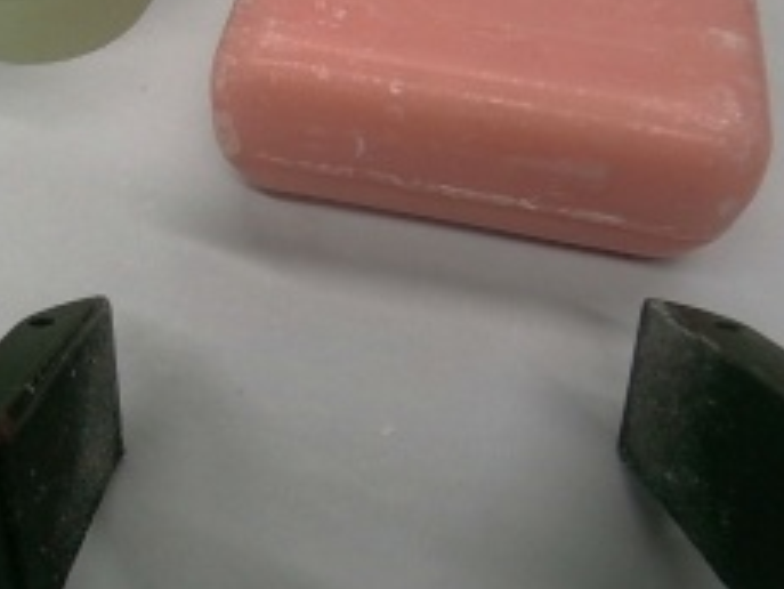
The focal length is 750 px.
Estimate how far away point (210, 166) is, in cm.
12.8
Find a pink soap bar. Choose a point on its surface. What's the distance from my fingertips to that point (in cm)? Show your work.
Where the fingertips would meet: at (369, 364), depth ≈ 11.2 cm
Pink soap bar: at (491, 66), depth ≈ 9.7 cm
Ahead = object depth − fingertip depth = 9.7 − 11.2 = -1.5 cm
Right of the fingertips ≈ 1.5 cm
Down from the fingertips ≈ -4.0 cm
Total distance = √(ahead² + right² + down²) = √((-1.5)² + 1.5² + (-4.0)²) = 4.5 cm
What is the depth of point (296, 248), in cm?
12.0
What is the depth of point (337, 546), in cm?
9.8
